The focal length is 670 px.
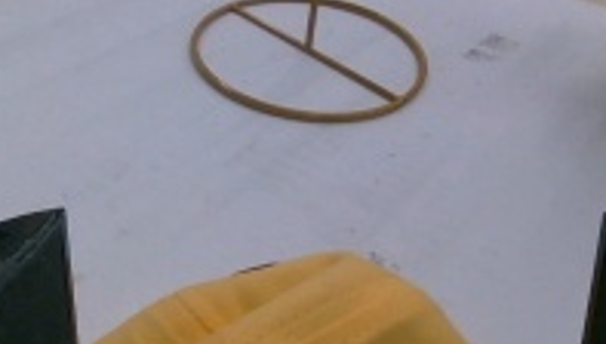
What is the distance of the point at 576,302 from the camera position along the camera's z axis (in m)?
0.314

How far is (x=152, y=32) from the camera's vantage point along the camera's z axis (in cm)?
46.0

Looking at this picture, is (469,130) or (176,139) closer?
(176,139)

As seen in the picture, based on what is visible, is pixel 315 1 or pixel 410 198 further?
pixel 315 1

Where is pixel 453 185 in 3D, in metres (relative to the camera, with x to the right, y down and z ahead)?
(0.081, 0.008, 0.370)

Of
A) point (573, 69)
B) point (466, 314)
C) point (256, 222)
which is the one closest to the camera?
point (466, 314)

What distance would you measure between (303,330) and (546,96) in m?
0.351

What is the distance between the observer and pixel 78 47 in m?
0.433

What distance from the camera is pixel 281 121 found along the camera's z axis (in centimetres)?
39.8

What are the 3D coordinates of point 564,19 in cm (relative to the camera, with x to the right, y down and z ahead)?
(20.5, -11.9, 54.6)

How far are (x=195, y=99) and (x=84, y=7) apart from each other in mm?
137

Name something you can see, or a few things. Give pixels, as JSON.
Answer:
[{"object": "golden wire hat stand", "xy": [312, 53]}]

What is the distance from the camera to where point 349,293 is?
164mm

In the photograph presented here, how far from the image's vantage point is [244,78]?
428 mm

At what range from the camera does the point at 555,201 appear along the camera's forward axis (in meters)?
0.371

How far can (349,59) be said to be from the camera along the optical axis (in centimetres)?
46.1

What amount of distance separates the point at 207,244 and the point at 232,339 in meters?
0.170

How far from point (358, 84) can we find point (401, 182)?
0.096m
